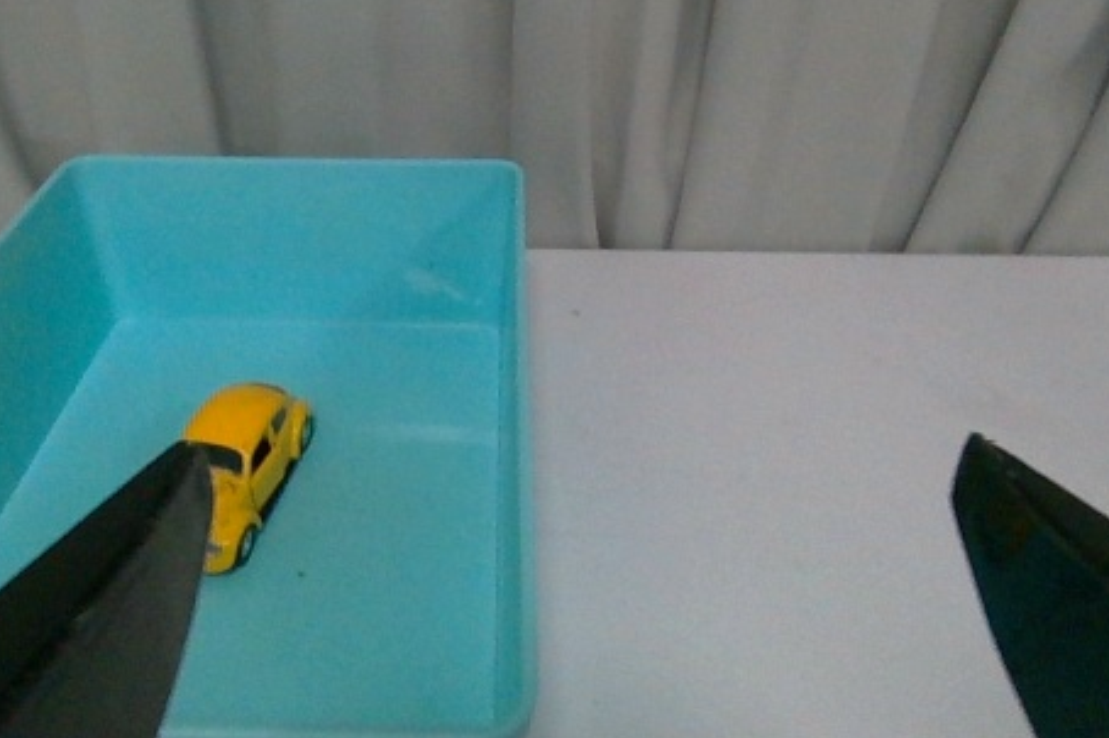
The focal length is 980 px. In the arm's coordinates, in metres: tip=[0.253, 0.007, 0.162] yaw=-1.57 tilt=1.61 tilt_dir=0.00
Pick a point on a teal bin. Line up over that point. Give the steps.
Teal bin: at (357, 670)
Going straight down, the gripper lands: below the image
Gap right in the image: about -0.048 m
Gap up in the image: about 0.159 m
Image right, in the arm's axes = (cos(yaw), sin(yaw)) = (cos(-1.57), sin(-1.57)) = (0.001, -1.000)
Image up, in the arm's axes = (-sin(yaw), cos(yaw)) = (1.000, 0.001)
Move = gap right * image right + gap up * image up = -0.048 * (0.001, -1.000) + 0.159 * (1.000, 0.001) = (0.159, 0.048) m
Target = tip + move = (0.253, 0.007) + (0.159, 0.048) = (0.412, 0.055) m
Distance to move = sqrt(0.159^2 + 0.048^2) = 0.166 m
Lined up already (within 0.02 m)? 0.166 >= 0.02, so no
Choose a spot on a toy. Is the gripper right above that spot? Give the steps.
Toy: at (252, 431)
Going straight down, the gripper lands: below the image
Gap right in the image: about -0.095 m
Gap up in the image: about 0.228 m
Image right, in the arm's axes = (cos(yaw), sin(yaw)) = (cos(-1.57), sin(-1.57)) = (0.001, -1.000)
Image up, in the arm's axes = (-sin(yaw), cos(yaw)) = (1.000, 0.001)
Move = gap right * image right + gap up * image up = -0.095 * (0.001, -1.000) + 0.228 * (1.000, 0.001) = (0.228, 0.095) m
Target = tip + move = (0.253, 0.007) + (0.228, 0.095) = (0.481, 0.102) m
Distance to move = sqrt(0.228^2 + 0.095^2) = 0.247 m
Lined up (within 0.02 m)? 0.247 >= 0.02, so no
